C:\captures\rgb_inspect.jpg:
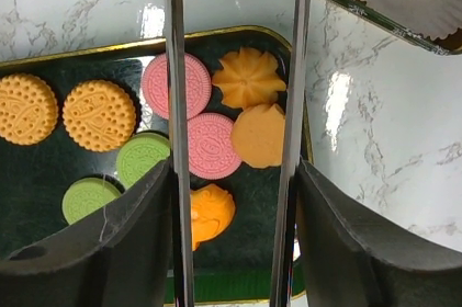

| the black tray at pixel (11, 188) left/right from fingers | Left: 6.5 in |
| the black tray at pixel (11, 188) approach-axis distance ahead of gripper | 3.1 in |
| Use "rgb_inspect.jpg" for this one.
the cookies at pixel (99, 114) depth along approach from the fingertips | 3.9 in |
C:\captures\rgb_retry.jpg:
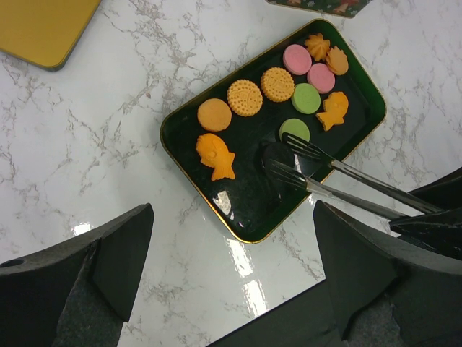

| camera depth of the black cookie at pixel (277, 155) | 14.8 in |
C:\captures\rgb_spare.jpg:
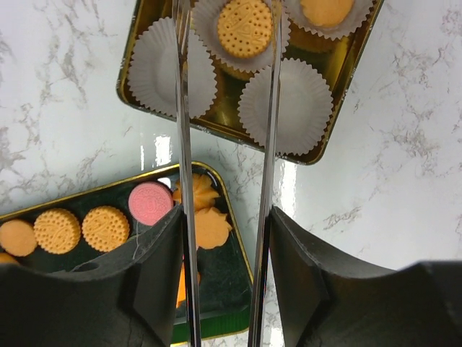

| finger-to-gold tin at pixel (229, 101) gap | 4.9 in |
